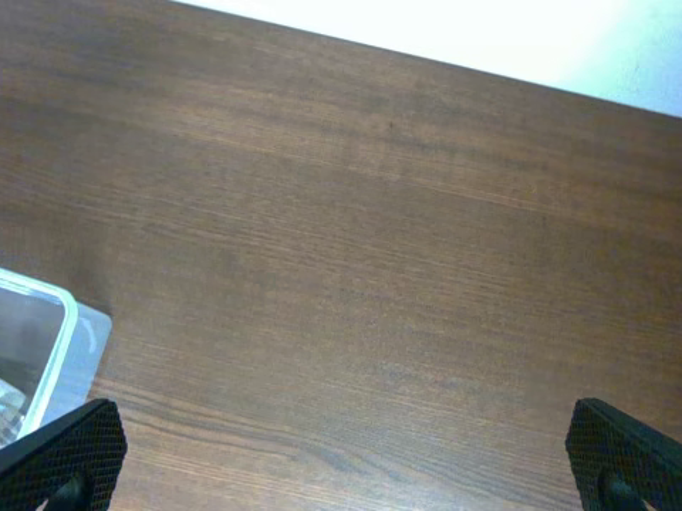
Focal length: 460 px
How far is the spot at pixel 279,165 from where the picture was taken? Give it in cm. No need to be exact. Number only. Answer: 46
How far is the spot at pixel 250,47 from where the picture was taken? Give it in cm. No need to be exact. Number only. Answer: 49
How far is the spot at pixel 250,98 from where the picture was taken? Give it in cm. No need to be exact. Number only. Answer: 47
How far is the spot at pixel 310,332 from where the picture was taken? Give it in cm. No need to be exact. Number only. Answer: 43
